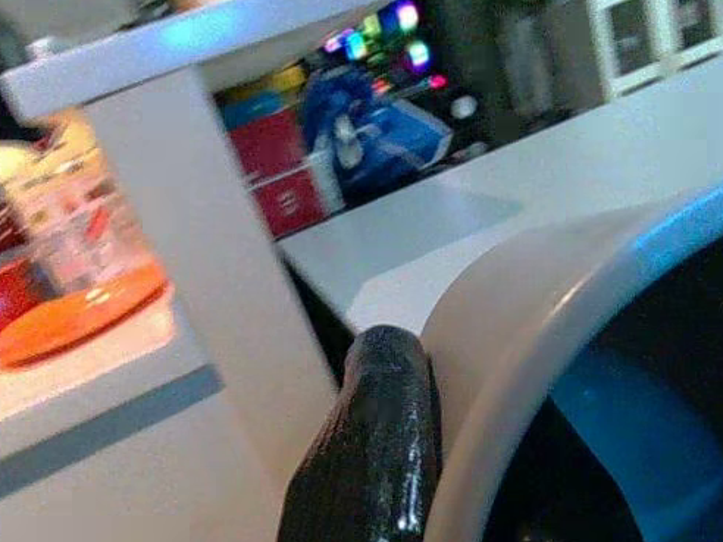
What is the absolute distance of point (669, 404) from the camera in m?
0.121

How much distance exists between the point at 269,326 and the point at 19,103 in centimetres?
23.7

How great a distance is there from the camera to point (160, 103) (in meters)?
0.451

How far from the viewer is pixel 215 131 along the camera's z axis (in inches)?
18.52

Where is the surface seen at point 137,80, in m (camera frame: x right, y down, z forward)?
(-0.159, -0.136, 0.441)

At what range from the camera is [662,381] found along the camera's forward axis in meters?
0.121

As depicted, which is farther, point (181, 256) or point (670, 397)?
point (181, 256)

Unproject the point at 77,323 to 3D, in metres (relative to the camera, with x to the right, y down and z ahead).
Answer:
(-0.318, 0.060, 0.679)

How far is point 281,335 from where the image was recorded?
0.509 meters

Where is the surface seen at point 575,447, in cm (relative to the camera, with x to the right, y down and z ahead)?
(2.4, 2.0, 6.5)

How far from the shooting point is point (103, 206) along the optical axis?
749 millimetres

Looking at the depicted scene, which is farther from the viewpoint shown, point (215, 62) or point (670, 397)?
point (215, 62)

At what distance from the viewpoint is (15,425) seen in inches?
18.39

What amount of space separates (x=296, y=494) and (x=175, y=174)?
1.412ft

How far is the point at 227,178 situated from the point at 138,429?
21.9cm

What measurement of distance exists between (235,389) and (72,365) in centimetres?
14.7

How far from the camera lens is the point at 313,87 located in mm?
1113

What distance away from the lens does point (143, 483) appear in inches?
20.10

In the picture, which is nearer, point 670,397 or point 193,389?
point 670,397

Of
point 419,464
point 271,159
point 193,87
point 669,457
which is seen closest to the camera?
point 419,464

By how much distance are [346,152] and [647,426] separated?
3.189 ft

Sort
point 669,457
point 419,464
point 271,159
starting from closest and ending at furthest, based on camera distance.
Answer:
point 419,464
point 669,457
point 271,159

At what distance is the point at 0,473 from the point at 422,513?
536 millimetres
